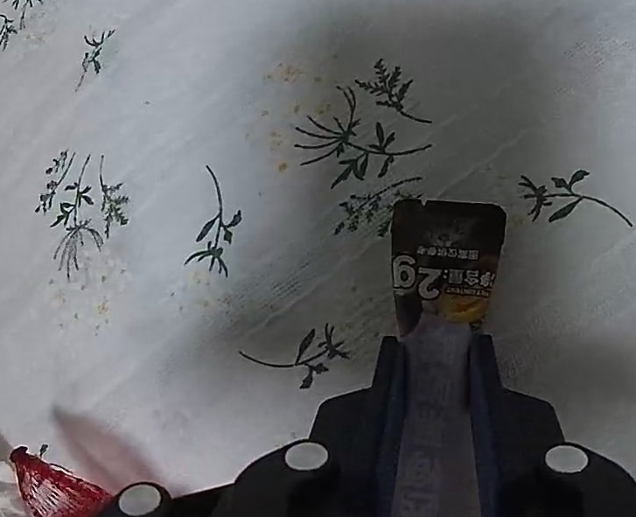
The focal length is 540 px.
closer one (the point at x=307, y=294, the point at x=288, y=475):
point at x=288, y=475
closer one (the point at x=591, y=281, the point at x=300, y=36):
point at x=591, y=281
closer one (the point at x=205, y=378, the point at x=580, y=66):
point at x=580, y=66
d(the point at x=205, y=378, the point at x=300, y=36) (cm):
10.2
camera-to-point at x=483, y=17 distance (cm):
13.4
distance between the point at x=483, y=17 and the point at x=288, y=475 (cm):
12.5
